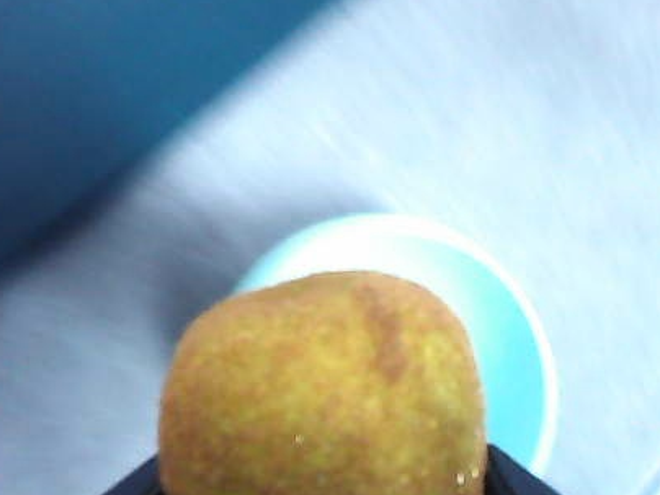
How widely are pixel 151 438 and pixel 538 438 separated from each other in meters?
0.14

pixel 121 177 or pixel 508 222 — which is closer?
pixel 121 177

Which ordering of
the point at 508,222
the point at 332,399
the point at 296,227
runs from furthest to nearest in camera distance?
1. the point at 508,222
2. the point at 296,227
3. the point at 332,399

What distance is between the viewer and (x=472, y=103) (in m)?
0.35

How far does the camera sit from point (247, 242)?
1.008 ft

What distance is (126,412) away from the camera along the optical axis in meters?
0.28

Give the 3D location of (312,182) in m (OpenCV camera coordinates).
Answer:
(-0.007, -0.028, 0.321)

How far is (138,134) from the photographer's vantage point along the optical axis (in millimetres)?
306

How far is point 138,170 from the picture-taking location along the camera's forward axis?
30.3 cm

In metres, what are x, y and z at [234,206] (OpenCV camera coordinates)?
(-0.040, -0.017, 0.310)

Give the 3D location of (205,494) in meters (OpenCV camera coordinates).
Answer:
(-0.016, 0.032, 0.094)

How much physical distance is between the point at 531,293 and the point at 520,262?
0.049 feet

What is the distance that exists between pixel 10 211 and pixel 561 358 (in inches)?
9.29

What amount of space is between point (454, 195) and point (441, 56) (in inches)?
2.67

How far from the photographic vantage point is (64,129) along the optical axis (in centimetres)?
30.0

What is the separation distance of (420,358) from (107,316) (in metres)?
0.21

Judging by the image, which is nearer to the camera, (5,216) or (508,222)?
(5,216)

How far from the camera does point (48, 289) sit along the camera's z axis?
284 millimetres

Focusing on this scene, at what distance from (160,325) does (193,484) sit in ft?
0.66

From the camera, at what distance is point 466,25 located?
360 millimetres

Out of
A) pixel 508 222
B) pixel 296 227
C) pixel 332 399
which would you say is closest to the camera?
pixel 332 399

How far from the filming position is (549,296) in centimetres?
33.2

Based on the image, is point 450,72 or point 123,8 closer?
point 123,8
